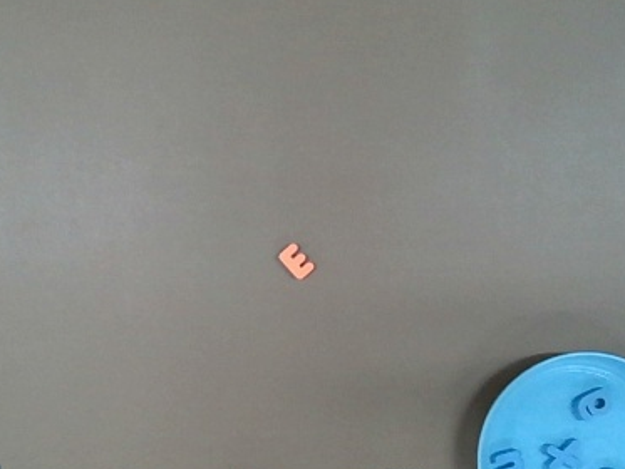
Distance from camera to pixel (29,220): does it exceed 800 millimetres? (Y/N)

N

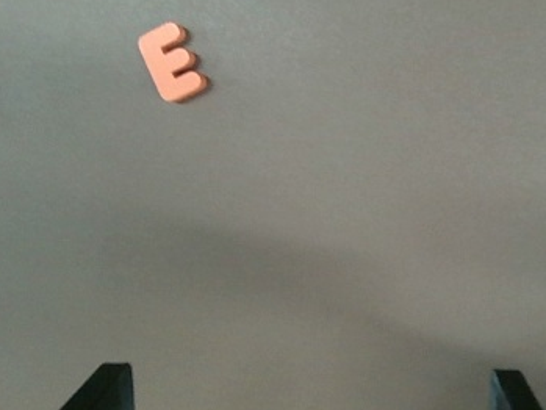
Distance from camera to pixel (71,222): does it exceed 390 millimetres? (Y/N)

N

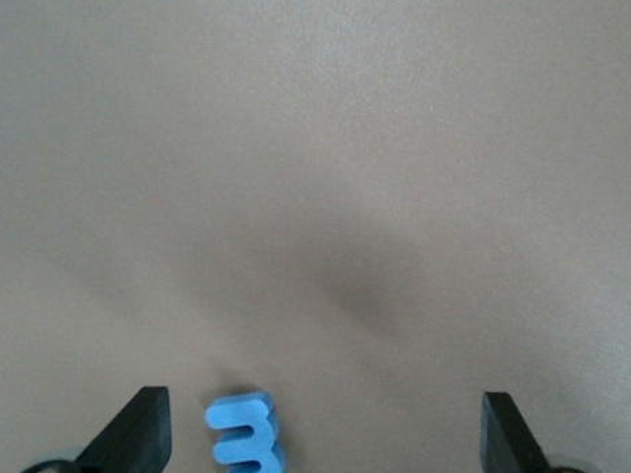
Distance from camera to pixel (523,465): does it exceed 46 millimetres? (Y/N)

Y

